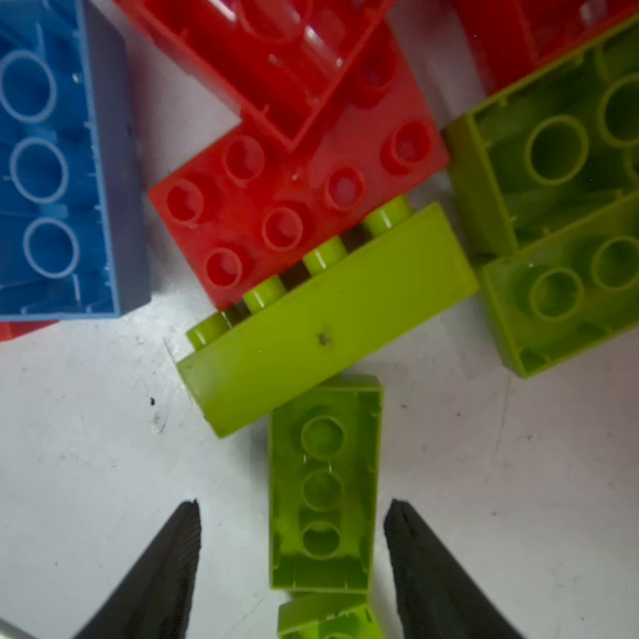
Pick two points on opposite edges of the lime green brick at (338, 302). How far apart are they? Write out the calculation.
Physical size ≈ 6.5 cm
Endpoints: (190, 390), (454, 234)
Size in the image = √((454 − 190)² + (390 − 234)²) = 307 px
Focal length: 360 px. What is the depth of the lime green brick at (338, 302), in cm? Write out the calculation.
Distance from the camera = focal length × physical size / size in the image = 360 × 6.5 / 307 = 7.6 cm
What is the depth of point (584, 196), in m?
0.095
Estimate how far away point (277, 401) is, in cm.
8.2
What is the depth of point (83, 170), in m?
0.086
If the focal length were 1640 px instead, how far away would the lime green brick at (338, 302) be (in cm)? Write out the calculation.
Distance from the camera = focal length × physical size / size in the image = 1640 × 6.5 / 307 = 34.7 cm
